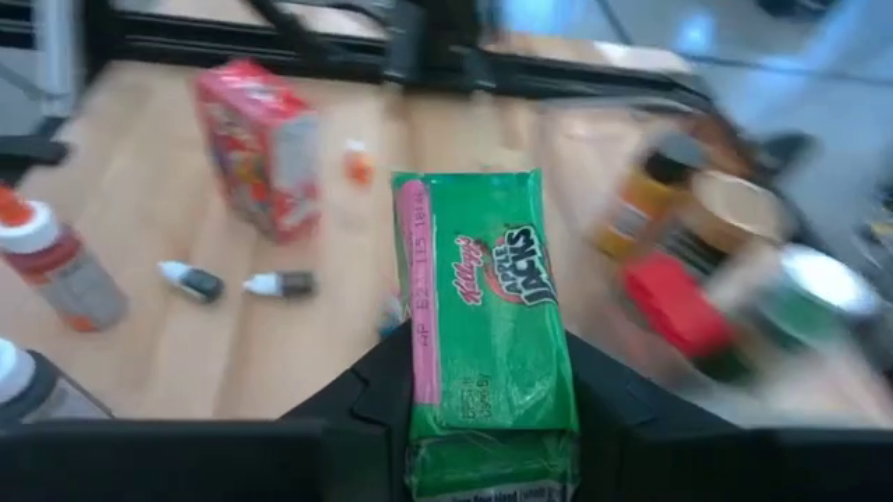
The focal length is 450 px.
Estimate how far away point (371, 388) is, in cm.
6.8
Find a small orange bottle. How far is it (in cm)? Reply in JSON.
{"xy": [652, 193], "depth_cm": 35.7}
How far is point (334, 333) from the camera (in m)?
0.331
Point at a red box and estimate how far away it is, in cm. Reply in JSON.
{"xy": [258, 120], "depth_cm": 29.0}
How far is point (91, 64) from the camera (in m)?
0.467
